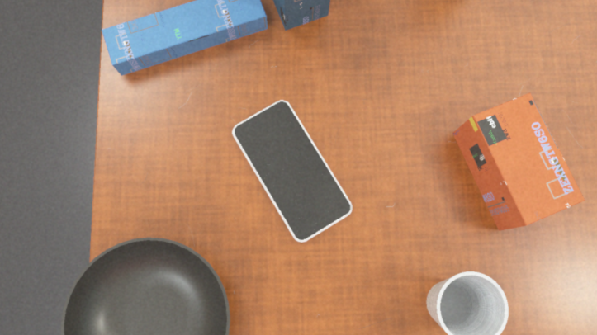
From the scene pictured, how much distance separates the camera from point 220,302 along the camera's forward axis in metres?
0.58

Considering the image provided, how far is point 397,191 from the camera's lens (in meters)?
0.63

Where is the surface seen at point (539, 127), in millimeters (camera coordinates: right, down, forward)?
(252, -42, 566)

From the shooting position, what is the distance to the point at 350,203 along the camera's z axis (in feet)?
2.03

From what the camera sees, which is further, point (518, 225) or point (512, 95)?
point (512, 95)

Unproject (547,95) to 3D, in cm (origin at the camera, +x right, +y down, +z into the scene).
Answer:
(29.9, -8.7, 65.2)

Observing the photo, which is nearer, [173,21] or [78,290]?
[78,290]

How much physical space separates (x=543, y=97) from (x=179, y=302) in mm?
486

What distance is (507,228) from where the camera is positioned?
0.59 metres

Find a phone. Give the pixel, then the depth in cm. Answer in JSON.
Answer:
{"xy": [292, 171], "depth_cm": 62.3}

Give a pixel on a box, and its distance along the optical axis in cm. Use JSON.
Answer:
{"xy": [185, 29], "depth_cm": 62.5}

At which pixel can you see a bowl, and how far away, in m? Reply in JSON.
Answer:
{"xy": [146, 309], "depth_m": 0.598}

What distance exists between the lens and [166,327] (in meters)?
0.59

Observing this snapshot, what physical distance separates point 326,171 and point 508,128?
20.0cm

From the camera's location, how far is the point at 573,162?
2.090ft

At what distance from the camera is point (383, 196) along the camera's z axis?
0.63m

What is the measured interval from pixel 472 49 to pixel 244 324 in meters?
0.42

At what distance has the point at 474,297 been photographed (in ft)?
1.92

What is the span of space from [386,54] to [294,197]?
0.684 feet

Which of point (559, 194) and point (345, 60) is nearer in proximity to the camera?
point (559, 194)

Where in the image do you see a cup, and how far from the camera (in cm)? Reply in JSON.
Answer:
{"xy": [469, 308], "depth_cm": 59.8}
